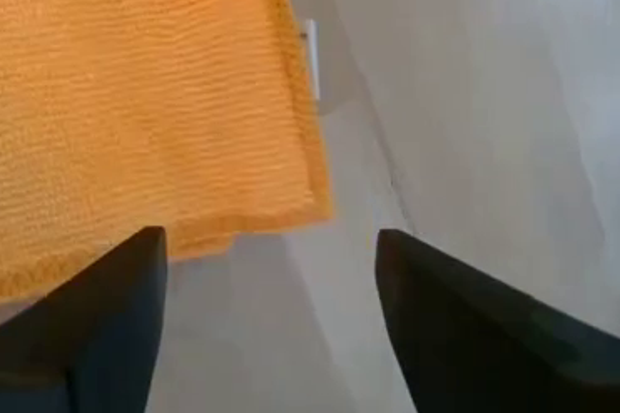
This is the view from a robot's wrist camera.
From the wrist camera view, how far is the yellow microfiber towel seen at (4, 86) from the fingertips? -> 3.0 inches
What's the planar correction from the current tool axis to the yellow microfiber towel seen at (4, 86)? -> left 2.6 inches and up 1.0 inches
